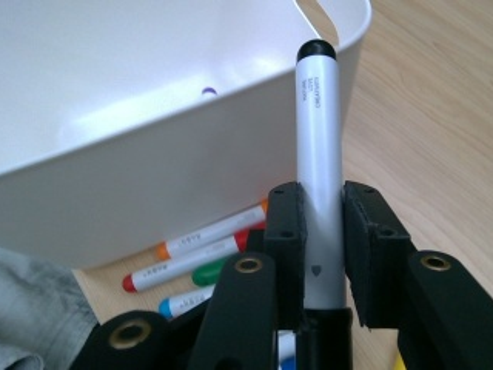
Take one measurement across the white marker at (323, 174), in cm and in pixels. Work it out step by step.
Physical size ≈ 1.4 cm
Endpoints: (298, 175), (341, 174)
Size in the image = sqrt((341 - 298)^2 + (175 - 174)^2) = 43 px
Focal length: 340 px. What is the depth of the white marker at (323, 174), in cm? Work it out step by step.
Distance = focal length * physical size / size in the image = 340 * 1.4 / 43 = 11.1 cm
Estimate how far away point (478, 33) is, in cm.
37.2
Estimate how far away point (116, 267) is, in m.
0.261
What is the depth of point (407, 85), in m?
0.340
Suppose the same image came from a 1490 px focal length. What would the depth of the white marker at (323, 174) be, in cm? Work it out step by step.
Distance = focal length * physical size / size in the image = 1490 * 1.4 / 43 = 48.5 cm
